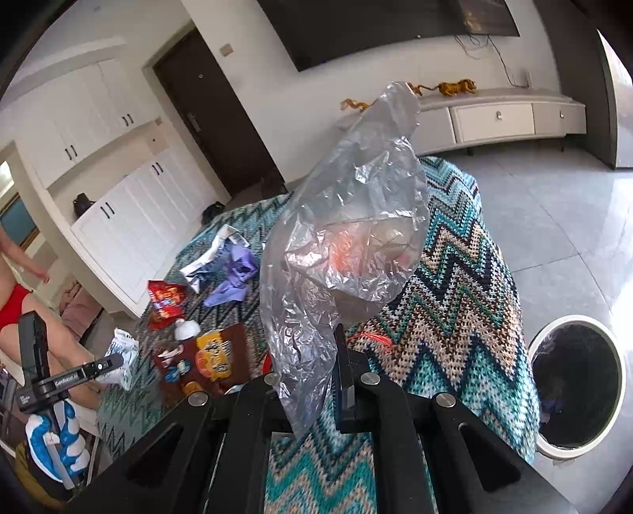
**Identify the one closer to the camera: the point at (379, 358) or the point at (423, 210). Answer in a sentence.**
The point at (423, 210) is in front.

**Which one is more distant from the lens: the point at (460, 129) or the point at (153, 229)? Tell me briefly.**
Looks like the point at (153, 229).

**Need depth of the point at (151, 212) from the camera. Tell me briefly.**
Close to 5.8 ft.

**What is the distance between the camera and the point at (236, 117)? Tell me briefly.**
Roughly 6.4 ft from the viewpoint.

**What is the Euclidean distance between the point at (169, 203) and the point at (236, 117)? Tell me briefly.**
3.5 ft or so.

**How far from the camera would you say the point at (169, 203) is? Tell me briefly.**
Estimated at 6.5 ft.

